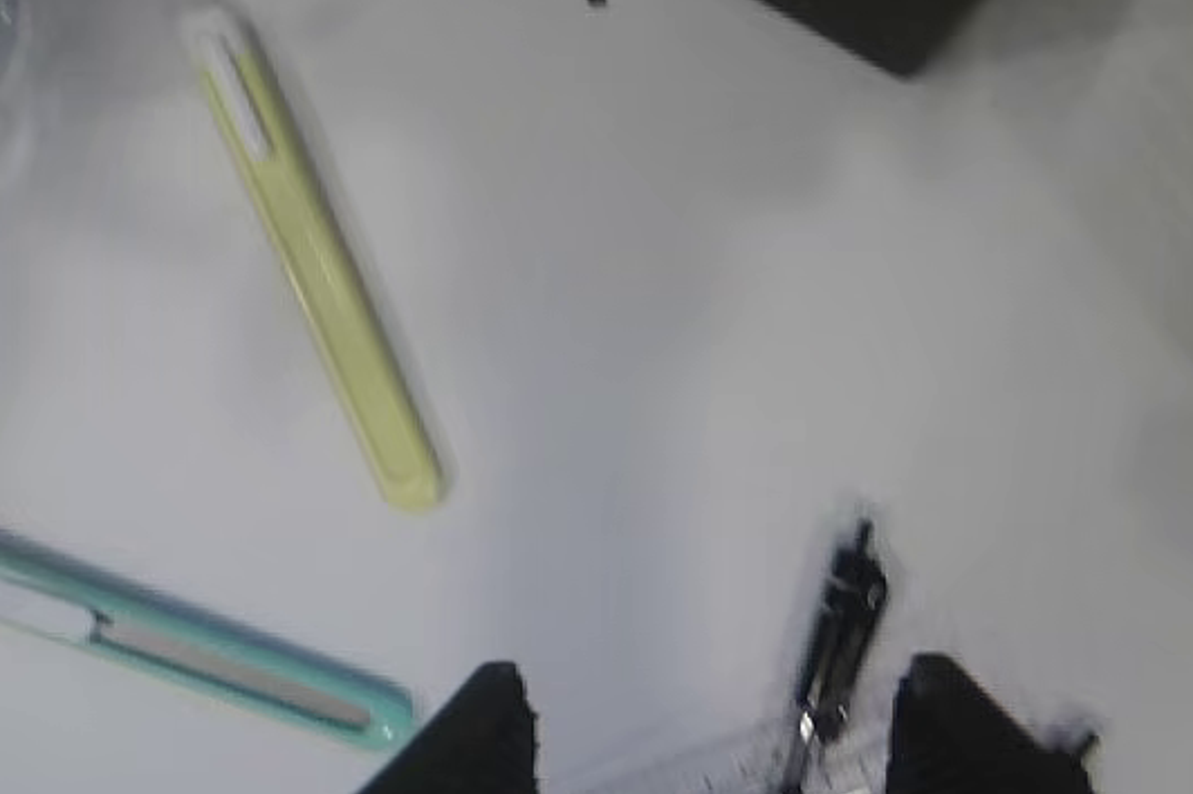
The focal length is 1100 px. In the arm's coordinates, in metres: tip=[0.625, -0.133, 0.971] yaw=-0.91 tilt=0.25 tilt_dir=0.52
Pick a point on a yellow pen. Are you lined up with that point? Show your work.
Yellow pen: pixel (245, 97)
Going straight down, the gripper lands at: (667, 435)
Offset right in the picture ≈ -0.103 m
Offset up in the picture ≈ 0.084 m
Picture right, in the arm's axes = (cos(yaw), sin(yaw)) = (cos(-0.91), sin(-0.91)) = (0.614, -0.790)
Picture up, in the arm's axes = (-sin(yaw), cos(yaw)) = (0.790, 0.614)
Move = offset right × picture right + offset up × picture up = -0.103 × (0.614, -0.790) + 0.084 × (0.790, 0.614) = (0.003, 0.133) m
New position = tip + move = (0.625, -0.133) + (0.003, 0.133) = (0.628, 0.000) m
Length of the move = √(0.003² + 0.133²) = 0.133 m
Lined up (within 0.02 m)? 0.133 ≥ 0.02, so no
